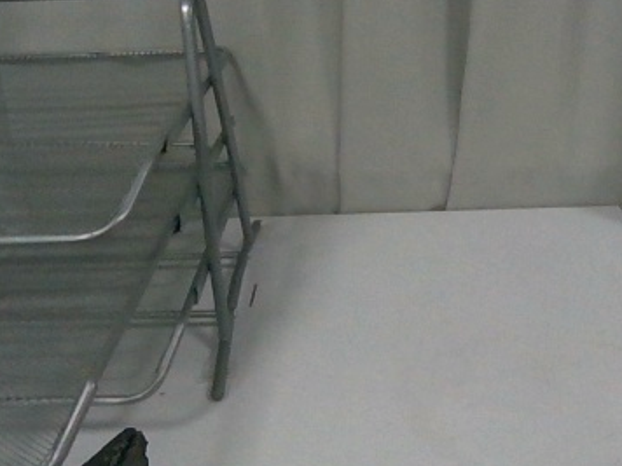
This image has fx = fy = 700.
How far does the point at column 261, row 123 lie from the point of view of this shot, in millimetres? 704 millimetres.
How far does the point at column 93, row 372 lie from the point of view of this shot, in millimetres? 363 millimetres.
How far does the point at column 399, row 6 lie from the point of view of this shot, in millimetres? 643 millimetres.
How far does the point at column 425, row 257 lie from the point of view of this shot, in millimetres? 668 millimetres.
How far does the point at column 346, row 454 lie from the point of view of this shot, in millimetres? 449 millimetres.
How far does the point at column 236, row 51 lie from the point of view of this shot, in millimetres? 667 millimetres.
